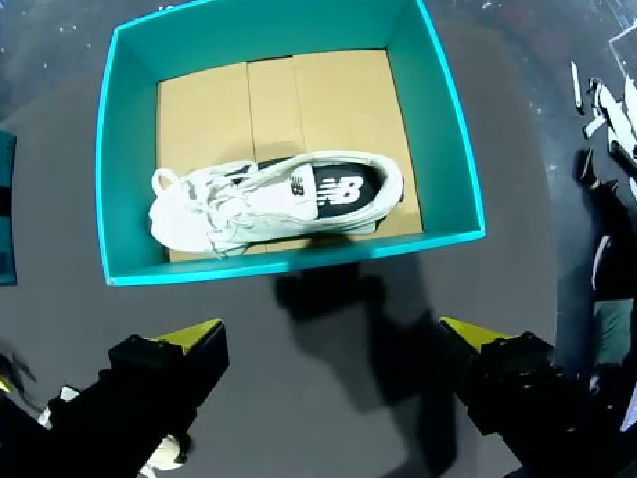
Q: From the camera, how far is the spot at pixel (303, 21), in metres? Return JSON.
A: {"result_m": 0.296}
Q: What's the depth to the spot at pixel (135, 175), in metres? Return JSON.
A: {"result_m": 0.296}
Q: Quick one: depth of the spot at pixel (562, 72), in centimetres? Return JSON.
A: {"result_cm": 46.8}
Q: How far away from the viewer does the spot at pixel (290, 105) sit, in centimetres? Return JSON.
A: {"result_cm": 36.9}
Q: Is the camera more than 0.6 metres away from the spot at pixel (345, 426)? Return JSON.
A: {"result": false}
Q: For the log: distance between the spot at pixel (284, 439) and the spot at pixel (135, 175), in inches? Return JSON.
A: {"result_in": 16.7}
